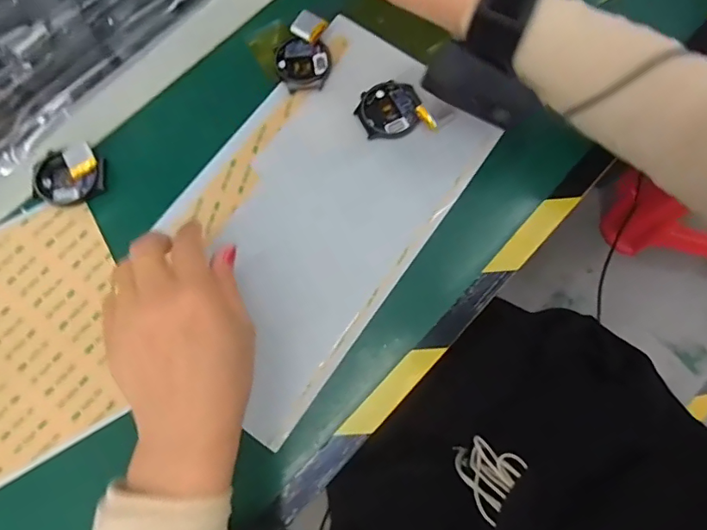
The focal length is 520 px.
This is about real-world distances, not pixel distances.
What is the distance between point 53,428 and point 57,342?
5.7 cm

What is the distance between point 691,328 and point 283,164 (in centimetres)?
102.4

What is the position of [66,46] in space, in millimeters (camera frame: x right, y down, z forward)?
(-205, -158, 397)

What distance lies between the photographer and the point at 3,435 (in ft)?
1.190

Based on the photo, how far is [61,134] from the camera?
0.412 meters

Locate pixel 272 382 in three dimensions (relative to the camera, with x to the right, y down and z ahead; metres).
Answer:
(-0.054, 0.081, 0.367)

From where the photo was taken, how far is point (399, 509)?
433 mm

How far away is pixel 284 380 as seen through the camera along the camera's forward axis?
1.212ft

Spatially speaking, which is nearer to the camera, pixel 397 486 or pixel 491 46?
pixel 491 46

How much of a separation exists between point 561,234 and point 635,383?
66.9 centimetres

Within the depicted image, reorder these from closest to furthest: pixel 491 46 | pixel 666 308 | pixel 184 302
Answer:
pixel 184 302
pixel 491 46
pixel 666 308

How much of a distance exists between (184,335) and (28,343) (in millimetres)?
160

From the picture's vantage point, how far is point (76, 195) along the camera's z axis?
15.80 inches

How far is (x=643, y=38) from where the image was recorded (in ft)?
1.020

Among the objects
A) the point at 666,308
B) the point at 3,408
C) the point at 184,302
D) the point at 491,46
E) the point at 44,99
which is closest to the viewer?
the point at 184,302

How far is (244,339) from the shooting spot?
0.309 metres

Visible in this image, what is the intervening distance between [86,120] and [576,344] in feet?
1.552

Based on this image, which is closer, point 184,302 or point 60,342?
point 184,302

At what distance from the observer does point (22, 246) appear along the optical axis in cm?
39.6

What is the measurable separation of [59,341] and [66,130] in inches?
6.26

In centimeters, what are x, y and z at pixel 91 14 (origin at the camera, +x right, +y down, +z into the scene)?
(-18.8, -18.2, 39.7)

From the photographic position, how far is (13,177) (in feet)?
1.403

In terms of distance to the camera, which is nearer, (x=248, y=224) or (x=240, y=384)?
(x=240, y=384)
